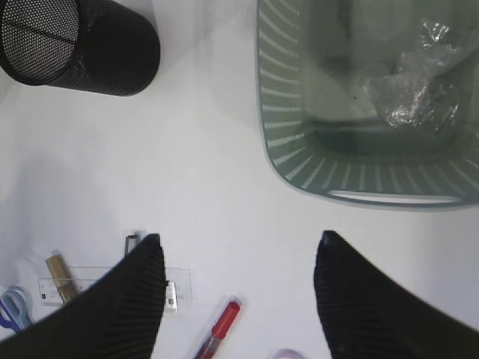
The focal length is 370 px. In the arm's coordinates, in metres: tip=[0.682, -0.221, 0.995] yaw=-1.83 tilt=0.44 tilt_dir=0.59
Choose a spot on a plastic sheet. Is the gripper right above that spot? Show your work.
Plastic sheet: pixel (415, 83)
Where the gripper would land: (293, 183)
Error right in the image: about 0.070 m
Error up in the image: about 0.061 m
Image right, in the arm's axes = (cos(yaw), sin(yaw)) = (cos(-1.83), sin(-1.83)) = (-0.256, -0.967)
Image up, in the arm's axes = (-sin(yaw), cos(yaw)) = (0.967, -0.256)
Move = error right * image right + error up * image up = 0.070 * (-0.256, -0.967) + 0.061 * (0.967, -0.256) = (0.041, -0.083) m
Goal = tip + move = (0.682, -0.221) + (0.041, -0.083) = (0.723, -0.304) m
Distance to move = sqrt(0.041^2 + (-0.083)^2) = 0.093 m
Lined up (within 0.02 m)? 0.093 >= 0.02, so no
